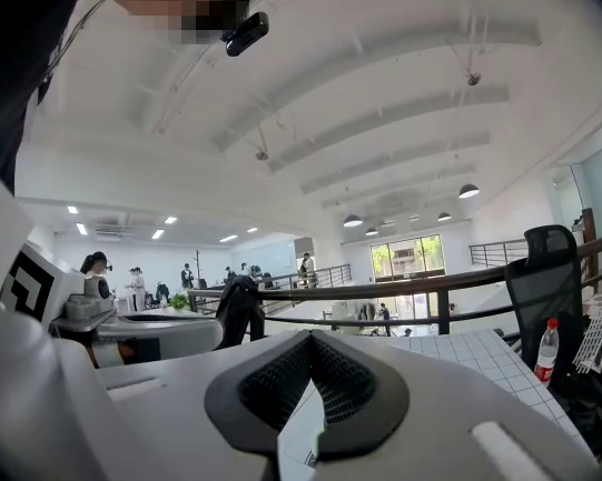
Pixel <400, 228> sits 5.3 m from the camera.
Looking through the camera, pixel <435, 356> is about 0.5 m away.
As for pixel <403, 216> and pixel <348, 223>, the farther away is pixel <403, 216>.
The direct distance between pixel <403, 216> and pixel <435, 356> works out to 5.7 m.
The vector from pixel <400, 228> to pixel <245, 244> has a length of 5.4 m.
